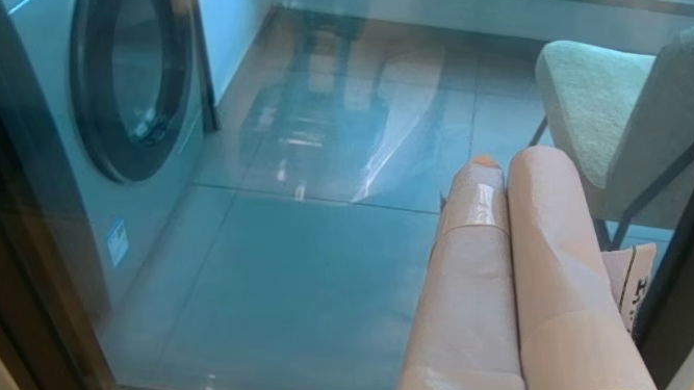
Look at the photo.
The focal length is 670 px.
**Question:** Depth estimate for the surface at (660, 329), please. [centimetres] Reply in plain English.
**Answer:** 79.7 centimetres, roughly.

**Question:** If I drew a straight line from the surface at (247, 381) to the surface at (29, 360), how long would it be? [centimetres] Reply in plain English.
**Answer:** Somewhere around 34.3 centimetres.

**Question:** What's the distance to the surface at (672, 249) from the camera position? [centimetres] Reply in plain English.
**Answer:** 73.7 centimetres, roughly.

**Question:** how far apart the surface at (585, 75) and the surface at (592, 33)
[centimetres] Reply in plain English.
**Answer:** About 4.6 centimetres apart.

